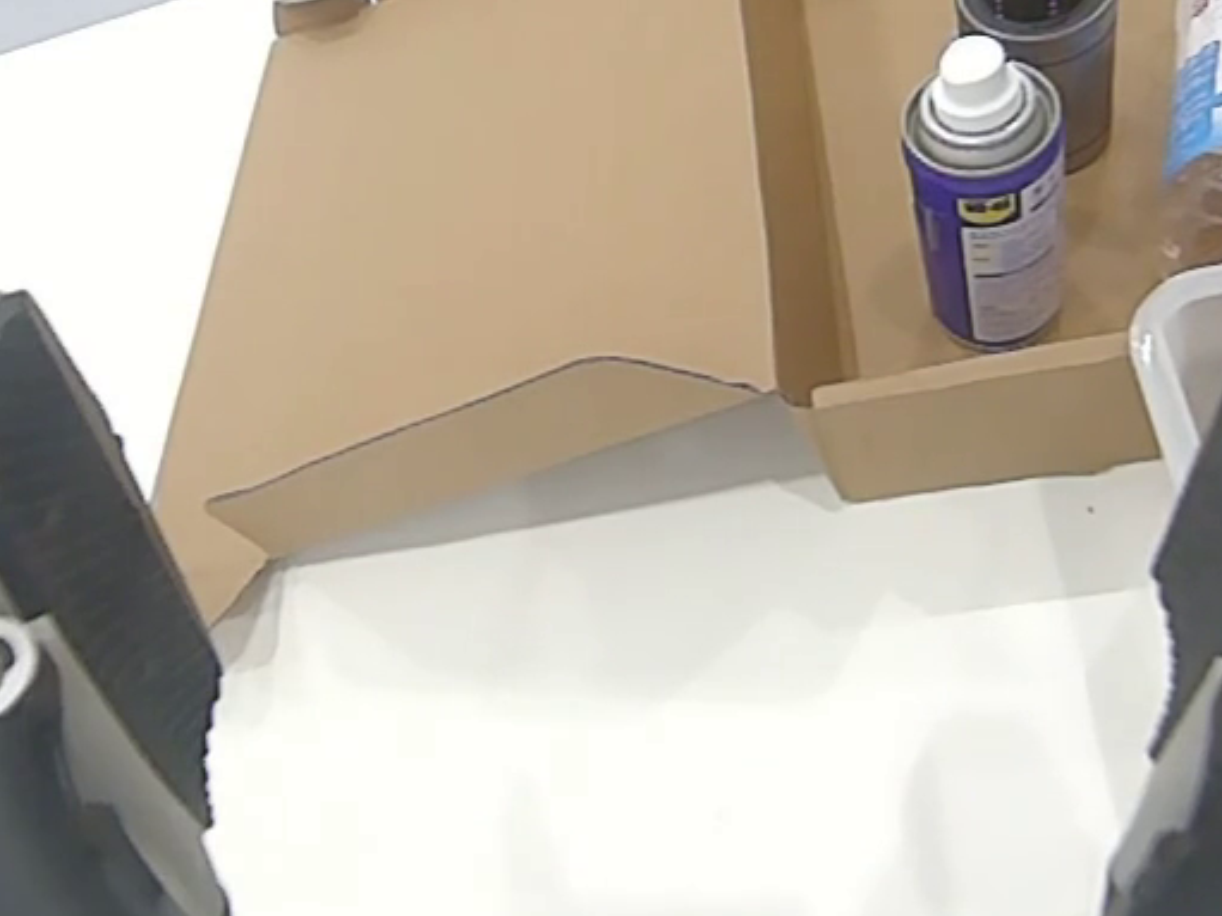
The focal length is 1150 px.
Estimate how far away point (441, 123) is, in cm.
48.7
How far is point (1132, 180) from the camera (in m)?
0.402
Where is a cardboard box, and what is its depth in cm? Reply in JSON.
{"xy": [575, 178], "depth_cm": 41.9}
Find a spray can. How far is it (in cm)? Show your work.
Position in the image: (988, 151)
Edges: (914, 191), (1060, 191)
Apparent span = 1060 - 914 = 146 px
Physical span ≈ 4.1 cm
Depth = focal length × physical span / apparent span = 1150 × 4.1 / 146 = 32.3 cm
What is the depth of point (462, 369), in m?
0.396
